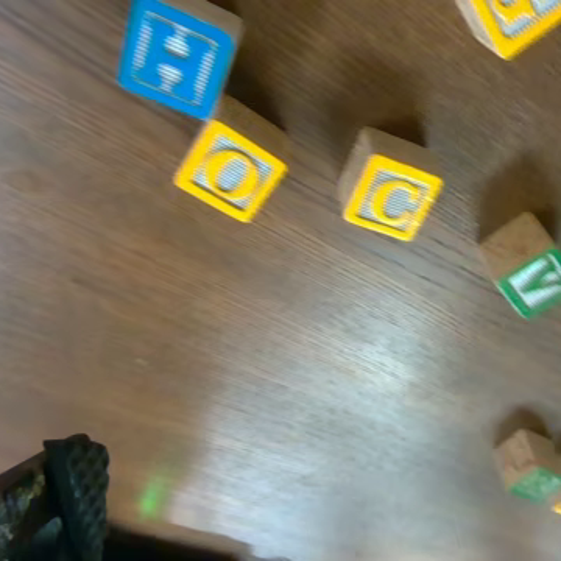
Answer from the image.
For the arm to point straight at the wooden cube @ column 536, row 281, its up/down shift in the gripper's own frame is 2.7 cm down.
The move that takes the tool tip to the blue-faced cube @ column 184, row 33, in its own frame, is 5.3 cm to the left, 7.3 cm up and 10.2 cm forward.
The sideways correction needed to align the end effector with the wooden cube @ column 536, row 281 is 8.0 cm to the right.
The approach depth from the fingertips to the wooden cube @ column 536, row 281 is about 13.2 cm.
